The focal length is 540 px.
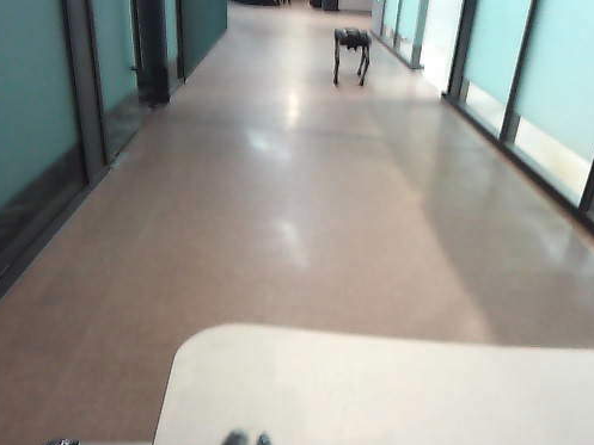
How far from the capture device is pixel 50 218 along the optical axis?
2273mm

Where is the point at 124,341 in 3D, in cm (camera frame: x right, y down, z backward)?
(-51.8, 36.1, -163.3)

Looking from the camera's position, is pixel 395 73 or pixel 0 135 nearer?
pixel 0 135

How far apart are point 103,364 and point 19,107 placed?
106.6cm

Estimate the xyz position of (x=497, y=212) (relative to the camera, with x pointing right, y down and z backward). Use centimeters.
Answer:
(99.2, -4.7, -268.2)

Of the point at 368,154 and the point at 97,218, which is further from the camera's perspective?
the point at 368,154

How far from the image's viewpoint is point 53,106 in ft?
7.544

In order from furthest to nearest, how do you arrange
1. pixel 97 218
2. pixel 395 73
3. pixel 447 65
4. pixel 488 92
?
pixel 395 73, pixel 447 65, pixel 488 92, pixel 97 218

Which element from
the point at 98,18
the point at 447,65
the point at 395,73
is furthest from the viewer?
the point at 395,73

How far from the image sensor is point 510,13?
3.823 meters

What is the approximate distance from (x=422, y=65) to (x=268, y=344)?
238.88 inches

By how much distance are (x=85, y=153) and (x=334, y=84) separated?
10.240 ft

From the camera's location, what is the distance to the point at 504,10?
395.8cm

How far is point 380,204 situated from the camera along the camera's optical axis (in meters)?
2.701

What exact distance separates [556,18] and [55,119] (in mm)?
2741

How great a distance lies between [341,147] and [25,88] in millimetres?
1947

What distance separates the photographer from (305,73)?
5548 millimetres

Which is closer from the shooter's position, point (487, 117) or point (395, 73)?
point (487, 117)

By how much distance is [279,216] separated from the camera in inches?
99.15

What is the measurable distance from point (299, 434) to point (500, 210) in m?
2.592

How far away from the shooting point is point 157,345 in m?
1.621

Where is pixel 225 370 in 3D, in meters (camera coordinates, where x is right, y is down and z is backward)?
(-0.052, 0.107, -0.390)

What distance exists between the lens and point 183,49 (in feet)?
16.186
